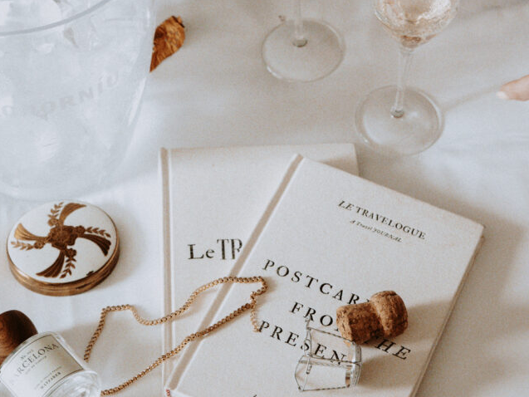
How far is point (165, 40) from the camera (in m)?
0.828
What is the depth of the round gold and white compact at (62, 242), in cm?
70.8
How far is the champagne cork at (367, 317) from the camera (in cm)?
63.5
